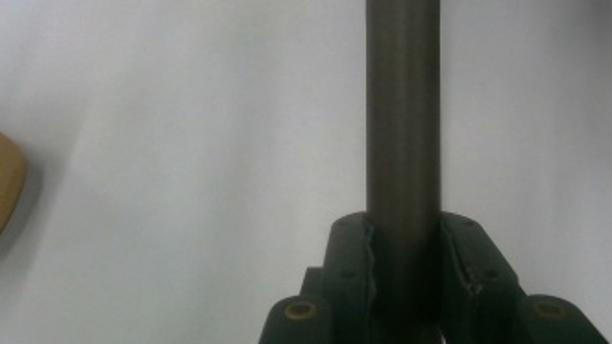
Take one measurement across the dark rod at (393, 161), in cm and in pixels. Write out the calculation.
Real span ~ 1.4 cm
Opposite edges: (368, 161), (439, 161)
Span in pixels = 439 - 368 = 71 px
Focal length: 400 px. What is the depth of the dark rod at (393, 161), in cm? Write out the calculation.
Depth = focal length * real span / span in pixels = 400 * 1.4 / 71 = 7.9 cm
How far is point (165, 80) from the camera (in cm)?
20.9
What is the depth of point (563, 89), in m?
0.225
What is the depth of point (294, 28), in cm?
22.4
